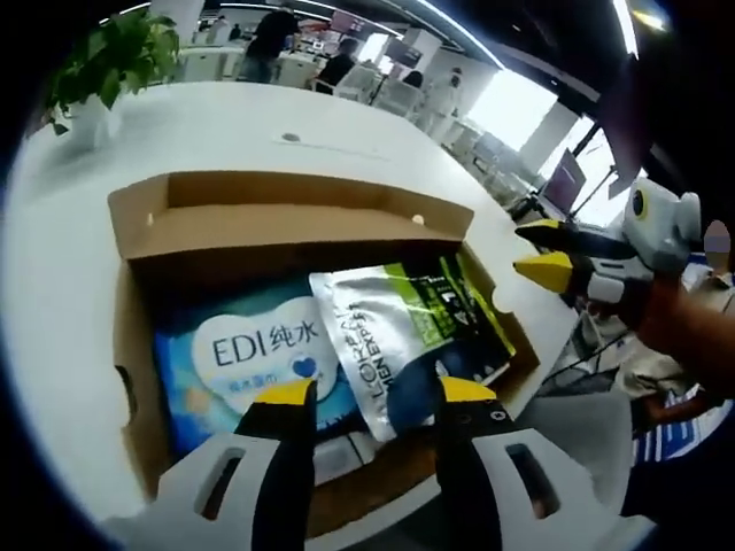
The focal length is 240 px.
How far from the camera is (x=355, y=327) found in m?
0.154

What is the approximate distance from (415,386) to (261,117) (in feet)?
2.018

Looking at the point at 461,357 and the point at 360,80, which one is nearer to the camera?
the point at 461,357

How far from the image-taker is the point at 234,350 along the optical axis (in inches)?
5.24

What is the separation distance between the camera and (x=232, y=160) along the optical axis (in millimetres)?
307

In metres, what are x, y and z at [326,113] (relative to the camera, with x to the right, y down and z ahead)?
(-0.155, -0.499, 0.623)

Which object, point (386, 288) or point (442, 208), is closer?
point (386, 288)

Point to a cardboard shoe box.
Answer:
(138, 379)

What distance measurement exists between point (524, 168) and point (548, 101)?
171.6 centimetres

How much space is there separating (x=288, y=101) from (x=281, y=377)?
782 millimetres

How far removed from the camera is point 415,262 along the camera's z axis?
21.7 cm

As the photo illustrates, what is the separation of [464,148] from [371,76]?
2.703 metres

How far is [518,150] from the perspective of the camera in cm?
378.3

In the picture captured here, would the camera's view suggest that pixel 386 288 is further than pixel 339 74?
No

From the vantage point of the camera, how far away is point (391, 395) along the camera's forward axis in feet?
0.441

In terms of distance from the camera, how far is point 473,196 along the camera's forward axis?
2.188ft

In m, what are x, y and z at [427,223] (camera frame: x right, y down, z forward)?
(0.063, -0.063, 0.292)

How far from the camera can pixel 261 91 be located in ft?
1.904
